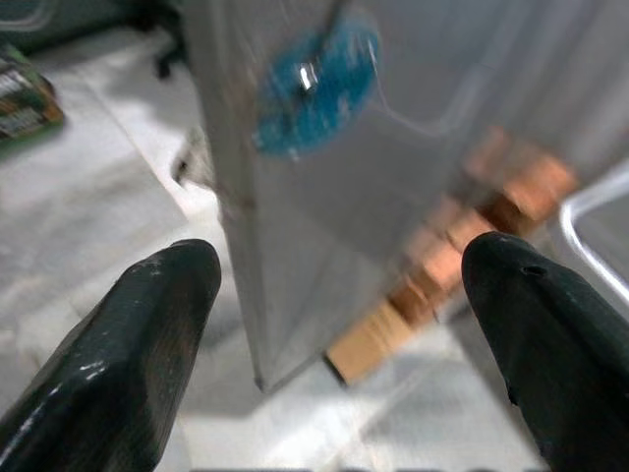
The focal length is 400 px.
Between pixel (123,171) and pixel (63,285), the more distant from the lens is pixel (123,171).
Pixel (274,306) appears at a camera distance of 0.389m.
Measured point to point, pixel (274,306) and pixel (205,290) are 0.302m apart.
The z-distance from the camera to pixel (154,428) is 0.066m.
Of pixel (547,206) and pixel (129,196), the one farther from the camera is pixel (129,196).
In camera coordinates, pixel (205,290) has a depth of 0.092m.
